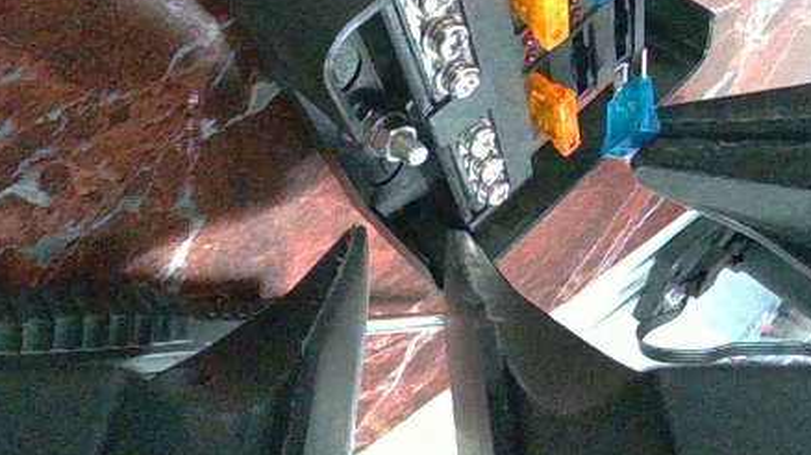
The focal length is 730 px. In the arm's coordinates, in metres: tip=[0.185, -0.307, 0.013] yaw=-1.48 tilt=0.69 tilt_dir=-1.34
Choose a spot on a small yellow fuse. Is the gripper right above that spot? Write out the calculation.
Small yellow fuse: at (550, 100)
Where the gripper would land: (377, 237)
Error right in the image ≈ 0.034 m
Error up in the image ≈ 0.027 m
Image right, in the arm's axes = (cos(yaw), sin(yaw)) = (cos(-1.48), sin(-1.48)) = (0.091, -0.996)
Image up, in the arm's axes = (-sin(yaw), cos(yaw)) = (0.996, 0.091)
Move = error right × image right + error up × image up = 0.034 × (0.091, -0.996) + 0.027 × (0.996, 0.091) = (0.030, -0.031) m
New position = tip + move = (0.185, -0.307) + (0.030, -0.031) = (0.215, -0.338) m
Distance to move = √(0.030² + (-0.031)²) = 0.043 m
Lined up (within 0.02 m)? 0.043 ≥ 0.02, so no
